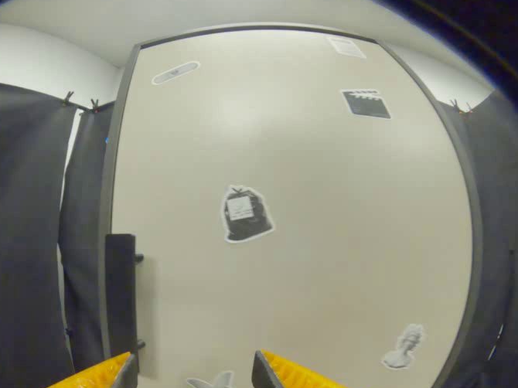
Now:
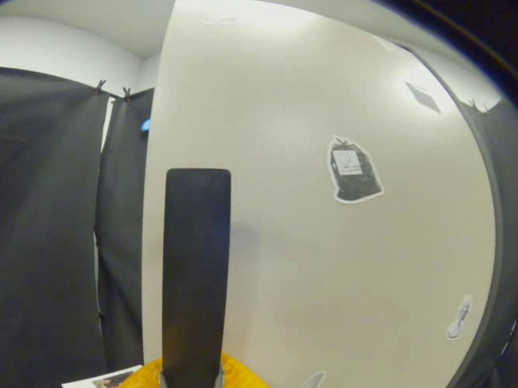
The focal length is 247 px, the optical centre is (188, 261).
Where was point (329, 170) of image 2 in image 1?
[222, 216]
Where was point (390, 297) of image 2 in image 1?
[277, 320]
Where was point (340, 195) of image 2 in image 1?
[230, 236]
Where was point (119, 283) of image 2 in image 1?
[85, 301]
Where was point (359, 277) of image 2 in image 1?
[244, 304]
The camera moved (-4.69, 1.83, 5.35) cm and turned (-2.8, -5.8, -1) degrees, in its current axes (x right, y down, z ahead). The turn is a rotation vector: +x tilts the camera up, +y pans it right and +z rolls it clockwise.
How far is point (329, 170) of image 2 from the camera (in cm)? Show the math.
In image 1: (222, 216)
Lens distortion: too large to triangulate
Depth by eye ~ 13.0 cm
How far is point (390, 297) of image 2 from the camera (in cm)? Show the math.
In image 1: (277, 320)
Lens distortion: too large to triangulate
Depth by eye ~ 12.4 cm
